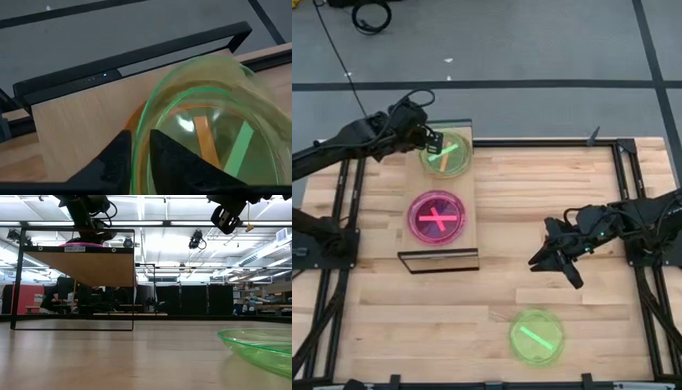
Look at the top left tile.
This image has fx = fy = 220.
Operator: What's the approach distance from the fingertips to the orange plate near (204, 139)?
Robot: 2.6 inches
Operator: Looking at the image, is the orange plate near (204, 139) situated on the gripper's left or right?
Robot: Right
